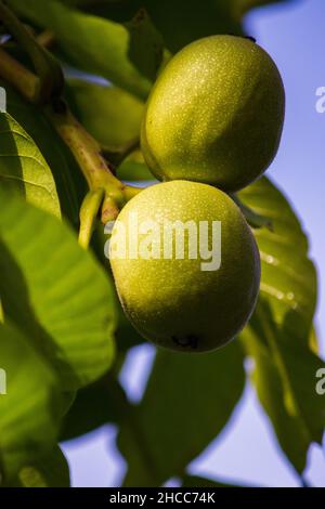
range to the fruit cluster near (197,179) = 15.6 inches
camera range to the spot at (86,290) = 13.0 inches
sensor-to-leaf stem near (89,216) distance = 14.9 inches
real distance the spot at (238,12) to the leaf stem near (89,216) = 6.6 inches
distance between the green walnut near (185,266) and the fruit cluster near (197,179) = 1.5 inches
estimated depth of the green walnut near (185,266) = 14.5 inches
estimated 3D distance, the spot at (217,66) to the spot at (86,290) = 3.7 inches
